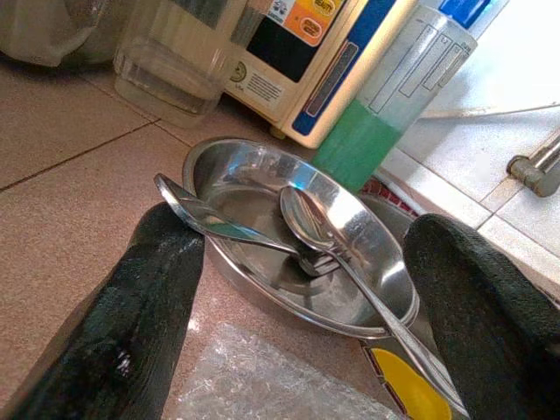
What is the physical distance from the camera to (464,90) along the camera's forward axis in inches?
18.11

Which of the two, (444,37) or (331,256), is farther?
(444,37)

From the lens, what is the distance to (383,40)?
289mm

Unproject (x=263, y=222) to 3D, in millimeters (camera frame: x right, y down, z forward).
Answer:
(-13, 8, 242)

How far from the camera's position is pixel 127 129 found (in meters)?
0.24

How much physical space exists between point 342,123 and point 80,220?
238 millimetres

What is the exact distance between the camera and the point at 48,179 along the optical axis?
0.17 meters

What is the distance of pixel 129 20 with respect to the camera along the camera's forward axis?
24.8 cm

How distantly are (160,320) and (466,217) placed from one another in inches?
22.30

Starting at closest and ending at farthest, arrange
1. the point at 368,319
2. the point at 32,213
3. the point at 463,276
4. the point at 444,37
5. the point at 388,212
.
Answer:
the point at 463,276
the point at 32,213
the point at 368,319
the point at 444,37
the point at 388,212

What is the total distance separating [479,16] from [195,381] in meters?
0.34

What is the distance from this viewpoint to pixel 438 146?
49.9 centimetres

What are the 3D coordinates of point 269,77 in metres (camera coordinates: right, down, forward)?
(-0.012, -0.119, 0.315)

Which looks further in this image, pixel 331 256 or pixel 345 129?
pixel 345 129

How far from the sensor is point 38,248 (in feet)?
0.47

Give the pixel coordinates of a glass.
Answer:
[176,61]

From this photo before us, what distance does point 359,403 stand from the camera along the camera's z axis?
5.88 inches

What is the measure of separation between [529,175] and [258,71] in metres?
0.38
